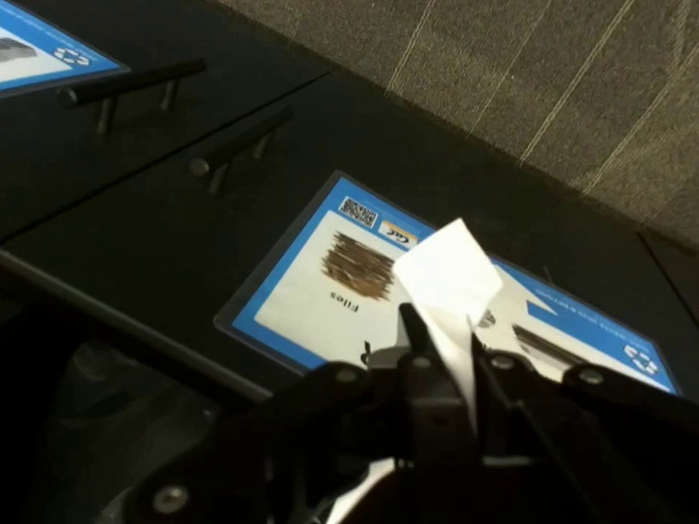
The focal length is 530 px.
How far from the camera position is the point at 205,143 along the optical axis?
364 millimetres

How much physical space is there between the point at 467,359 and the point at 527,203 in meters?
0.49

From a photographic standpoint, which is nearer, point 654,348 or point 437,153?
point 654,348

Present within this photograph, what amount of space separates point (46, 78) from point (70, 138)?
0.07 m

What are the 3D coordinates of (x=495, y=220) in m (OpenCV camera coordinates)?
(0.134, -0.038, 0.497)

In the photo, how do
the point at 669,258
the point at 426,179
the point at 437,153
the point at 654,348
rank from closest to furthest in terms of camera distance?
1. the point at 654,348
2. the point at 426,179
3. the point at 437,153
4. the point at 669,258

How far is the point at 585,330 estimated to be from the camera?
38.9 cm

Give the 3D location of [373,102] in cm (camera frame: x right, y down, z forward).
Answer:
(2.8, -19.2, 64.7)

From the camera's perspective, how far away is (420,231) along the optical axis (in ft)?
1.33

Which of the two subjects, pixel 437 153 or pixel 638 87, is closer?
pixel 437 153

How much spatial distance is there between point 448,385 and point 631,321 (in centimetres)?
39.4

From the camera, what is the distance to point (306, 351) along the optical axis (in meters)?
0.24

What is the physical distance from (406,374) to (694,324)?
0.50 meters

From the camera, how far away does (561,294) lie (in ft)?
1.39

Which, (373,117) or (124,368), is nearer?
(124,368)

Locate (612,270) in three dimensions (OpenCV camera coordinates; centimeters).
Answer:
(26.2, 0.8, 53.9)

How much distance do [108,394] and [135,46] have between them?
31.5 centimetres

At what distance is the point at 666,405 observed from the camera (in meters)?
0.11

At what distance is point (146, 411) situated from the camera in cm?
30.5

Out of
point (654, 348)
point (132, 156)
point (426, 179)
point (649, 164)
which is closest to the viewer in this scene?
point (132, 156)

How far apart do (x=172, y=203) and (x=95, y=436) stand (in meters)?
0.14

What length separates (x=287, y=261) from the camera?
29.4 cm

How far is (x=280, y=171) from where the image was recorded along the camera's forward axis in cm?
38.0
